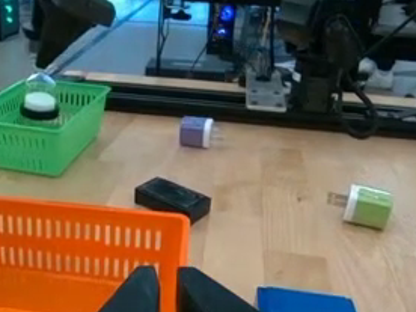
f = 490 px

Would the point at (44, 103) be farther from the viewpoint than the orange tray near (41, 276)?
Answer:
Yes.
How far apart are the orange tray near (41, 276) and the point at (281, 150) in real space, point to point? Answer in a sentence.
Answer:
I'd say 13.4 inches.
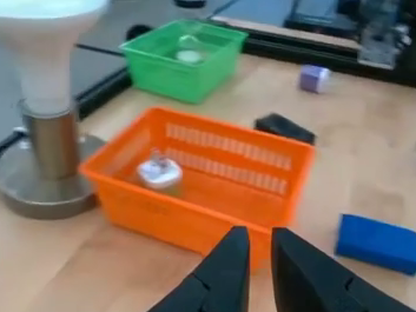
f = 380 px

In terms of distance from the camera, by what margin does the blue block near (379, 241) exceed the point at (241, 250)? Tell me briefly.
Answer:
About 7.6 inches.
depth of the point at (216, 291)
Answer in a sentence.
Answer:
It's roughly 2.6 inches from the lens.
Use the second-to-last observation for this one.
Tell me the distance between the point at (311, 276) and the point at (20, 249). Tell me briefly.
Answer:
Roughly 8.5 inches.
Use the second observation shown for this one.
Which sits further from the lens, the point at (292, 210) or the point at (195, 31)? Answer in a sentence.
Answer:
That's the point at (195, 31).
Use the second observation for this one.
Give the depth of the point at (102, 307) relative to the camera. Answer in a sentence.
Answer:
The depth is 9.6 inches.
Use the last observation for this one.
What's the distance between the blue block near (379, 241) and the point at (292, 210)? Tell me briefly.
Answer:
Around 3.2 inches, point to point.
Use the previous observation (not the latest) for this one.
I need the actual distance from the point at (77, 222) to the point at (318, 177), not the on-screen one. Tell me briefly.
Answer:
11.4 inches
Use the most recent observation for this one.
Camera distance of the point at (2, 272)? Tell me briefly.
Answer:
About 10.4 inches from the camera.
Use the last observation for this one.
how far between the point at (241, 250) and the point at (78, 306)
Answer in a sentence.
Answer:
I get 7.7 inches.
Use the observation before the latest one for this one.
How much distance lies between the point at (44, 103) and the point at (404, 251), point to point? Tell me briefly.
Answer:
Just about 15.2 inches.
